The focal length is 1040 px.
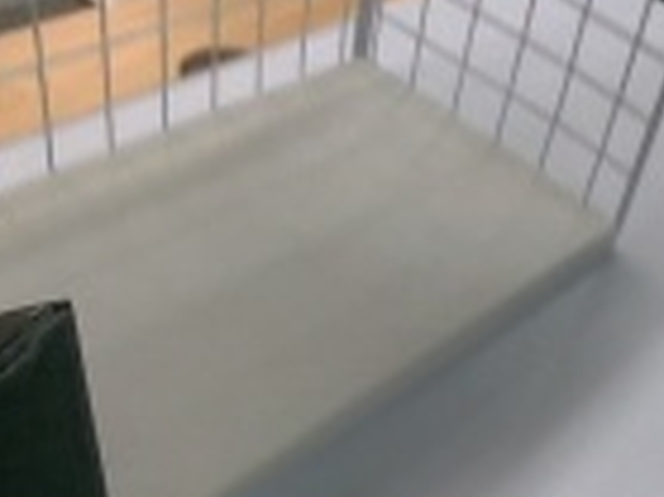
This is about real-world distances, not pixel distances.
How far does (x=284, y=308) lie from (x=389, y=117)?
13.4cm

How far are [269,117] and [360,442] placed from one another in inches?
6.57

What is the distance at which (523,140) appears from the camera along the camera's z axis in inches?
19.37

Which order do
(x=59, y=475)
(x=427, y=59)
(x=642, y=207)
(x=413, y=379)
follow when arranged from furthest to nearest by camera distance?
1. (x=427, y=59)
2. (x=642, y=207)
3. (x=413, y=379)
4. (x=59, y=475)

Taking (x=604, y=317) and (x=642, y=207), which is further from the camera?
(x=642, y=207)

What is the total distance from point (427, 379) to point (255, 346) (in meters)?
0.062

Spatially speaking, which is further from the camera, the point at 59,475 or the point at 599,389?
the point at 599,389

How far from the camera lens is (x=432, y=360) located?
0.364 meters

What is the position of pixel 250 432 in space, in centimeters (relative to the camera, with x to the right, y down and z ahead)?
(-2.4, 5.7, 32.4)

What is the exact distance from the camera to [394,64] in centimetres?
52.7

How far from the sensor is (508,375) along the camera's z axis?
0.373 m

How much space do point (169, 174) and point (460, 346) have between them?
13.2 centimetres

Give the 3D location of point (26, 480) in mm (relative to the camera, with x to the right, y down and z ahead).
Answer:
(-24, 19, 87)

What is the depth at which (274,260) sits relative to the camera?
386 mm

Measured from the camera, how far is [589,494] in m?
0.334

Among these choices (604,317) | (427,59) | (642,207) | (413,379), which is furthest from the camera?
(427,59)

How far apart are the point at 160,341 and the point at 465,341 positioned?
4.18 inches

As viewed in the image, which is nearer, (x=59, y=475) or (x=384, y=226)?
(x=59, y=475)

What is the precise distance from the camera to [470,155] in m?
0.454

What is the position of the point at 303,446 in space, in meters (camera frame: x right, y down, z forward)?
(-0.009, 0.062, 0.326)

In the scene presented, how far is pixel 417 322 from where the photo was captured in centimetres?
36.9

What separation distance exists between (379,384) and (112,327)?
8.9cm

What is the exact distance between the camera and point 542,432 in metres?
0.354
